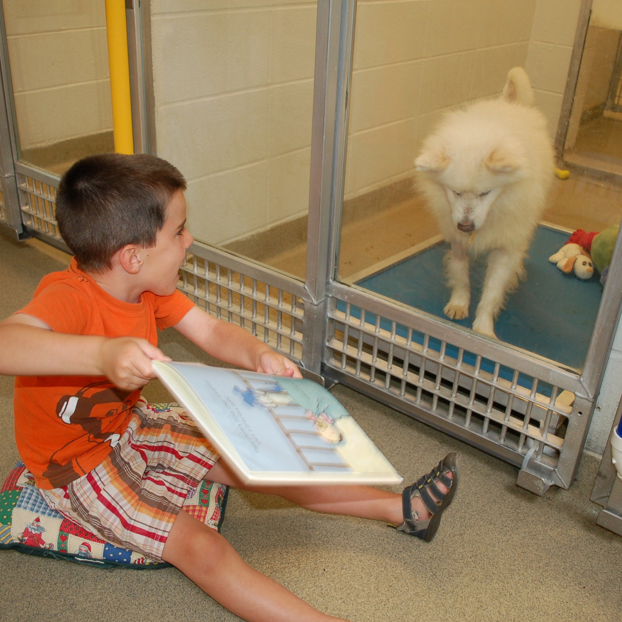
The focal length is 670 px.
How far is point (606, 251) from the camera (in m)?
1.21
